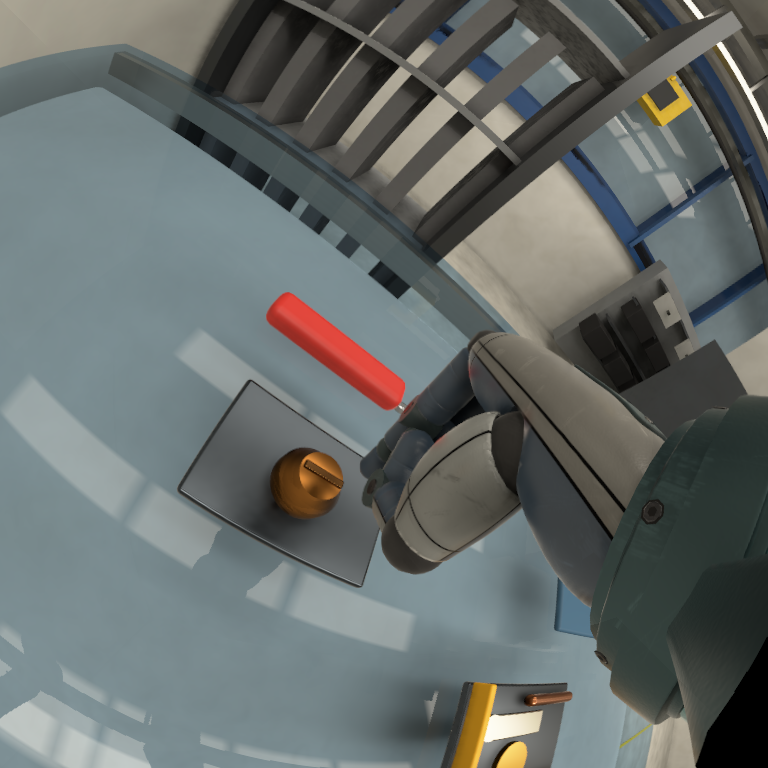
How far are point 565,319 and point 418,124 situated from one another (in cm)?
270.3

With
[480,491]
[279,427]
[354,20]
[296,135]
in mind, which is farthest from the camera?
[296,135]

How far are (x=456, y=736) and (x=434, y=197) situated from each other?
371.1cm

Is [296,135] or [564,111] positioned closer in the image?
[564,111]

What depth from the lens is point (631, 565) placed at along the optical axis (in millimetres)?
37

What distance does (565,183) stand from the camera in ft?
8.635

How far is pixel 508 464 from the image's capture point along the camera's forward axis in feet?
0.250

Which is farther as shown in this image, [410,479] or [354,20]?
[354,20]

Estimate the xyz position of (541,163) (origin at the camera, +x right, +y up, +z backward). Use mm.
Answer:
(379, 530, -652)

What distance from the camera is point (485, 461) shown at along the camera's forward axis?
0.078 metres

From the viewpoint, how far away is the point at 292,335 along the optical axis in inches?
9.90

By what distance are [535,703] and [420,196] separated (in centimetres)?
371.1

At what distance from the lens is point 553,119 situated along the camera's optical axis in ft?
2.059

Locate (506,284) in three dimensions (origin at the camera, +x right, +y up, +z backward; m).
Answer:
(1.375, 1.117, -3.601)

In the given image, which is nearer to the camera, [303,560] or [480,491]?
[480,491]

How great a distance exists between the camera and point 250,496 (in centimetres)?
18.1

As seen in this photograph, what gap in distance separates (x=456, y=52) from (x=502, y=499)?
100.3 cm

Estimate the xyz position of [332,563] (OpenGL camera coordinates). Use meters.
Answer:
(-0.032, -0.111, -0.192)

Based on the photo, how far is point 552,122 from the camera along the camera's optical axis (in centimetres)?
63.4

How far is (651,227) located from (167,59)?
3917 millimetres

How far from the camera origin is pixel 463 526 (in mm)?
82

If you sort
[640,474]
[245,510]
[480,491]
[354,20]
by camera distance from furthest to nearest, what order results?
[354,20] → [245,510] → [480,491] → [640,474]

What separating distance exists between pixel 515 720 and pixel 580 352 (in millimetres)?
3815
